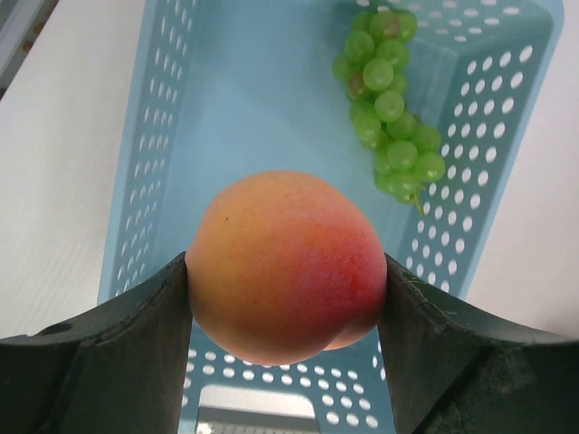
i need the depth for the light-blue basket @ column 254, row 100
Tell me briefly.
It's about 25.1 centimeters away.
Tell me how far into the scene point column 242, row 406 sits, measured from the camera. Tell me briefly.
That's 23.3 centimeters.
What's the camera's distance to point column 452, row 259? Tell me briefly.
It's roughly 22.8 centimeters from the lens.
Point column 113, row 344 is less than 10 centimeters from camera, true?
yes
Tell me the distance between the camera and point column 48, row 150. Tell me briefly.
That's 24.7 centimeters.
Which sits in front relative to the camera, point column 403, row 127 or point column 304, row 242? Tell me briefly.
Point column 304, row 242 is in front.
Say how far point column 403, row 127 is from the light-blue basket @ column 254, row 100. Tell me briefly.
10.5 centimeters
how far away is point column 512, row 107 from the camera in this shot
Tell me briefly.
It's about 20.3 centimeters away.
